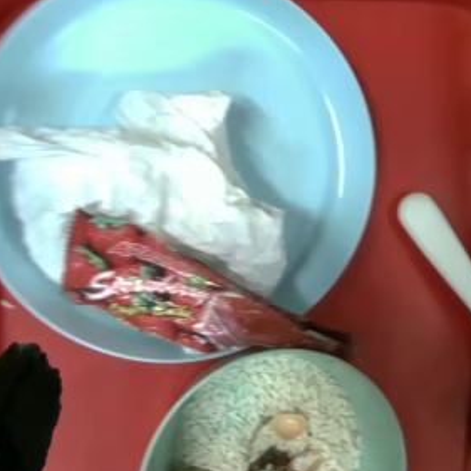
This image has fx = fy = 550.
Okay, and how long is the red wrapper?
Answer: 0.107 metres
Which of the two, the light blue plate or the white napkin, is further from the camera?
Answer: the light blue plate
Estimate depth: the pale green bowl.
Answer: 0.269 metres
